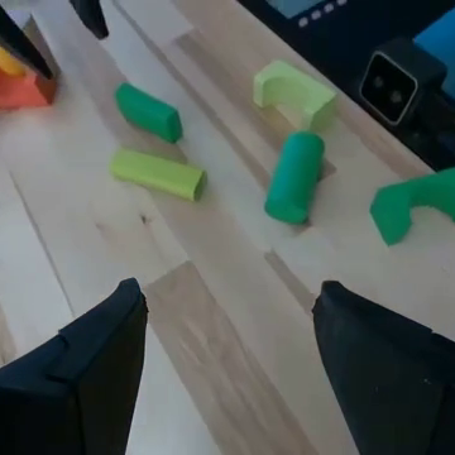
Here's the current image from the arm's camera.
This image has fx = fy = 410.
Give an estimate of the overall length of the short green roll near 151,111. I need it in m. 0.063 m
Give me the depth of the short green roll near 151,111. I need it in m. 0.321 m
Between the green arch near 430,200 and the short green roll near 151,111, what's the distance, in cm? 21.1 cm
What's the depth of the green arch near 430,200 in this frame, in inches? 10.7 in
